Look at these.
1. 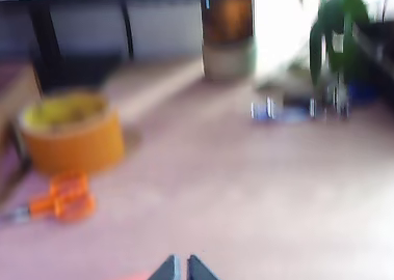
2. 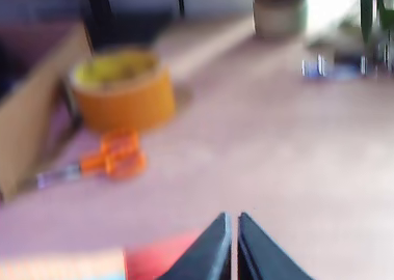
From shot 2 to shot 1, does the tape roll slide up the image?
No
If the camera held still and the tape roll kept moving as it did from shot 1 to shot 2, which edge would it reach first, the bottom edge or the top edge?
The top edge
